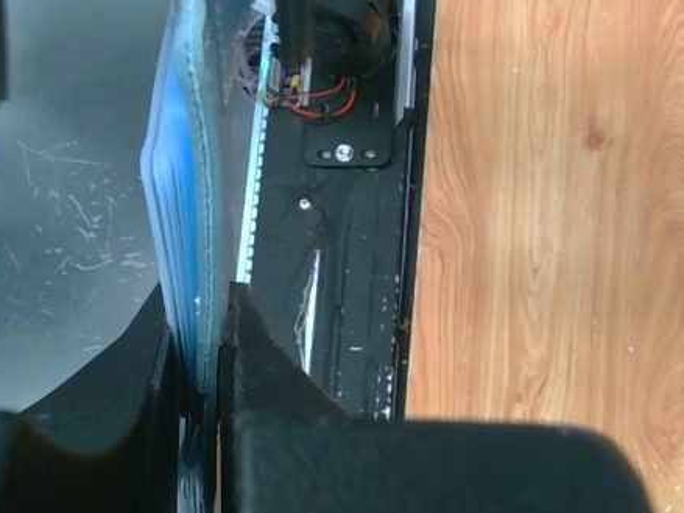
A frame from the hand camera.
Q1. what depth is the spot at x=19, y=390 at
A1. About 57.5 centimeters.

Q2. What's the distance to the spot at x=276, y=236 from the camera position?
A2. About 53.5 centimeters.

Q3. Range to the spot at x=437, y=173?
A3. About 51.5 centimeters.

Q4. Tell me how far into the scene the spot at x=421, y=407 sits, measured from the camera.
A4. About 49.3 centimeters.

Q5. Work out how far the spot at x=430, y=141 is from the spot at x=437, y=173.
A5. About 2.6 centimeters.

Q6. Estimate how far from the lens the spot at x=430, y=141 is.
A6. About 52.0 centimeters.

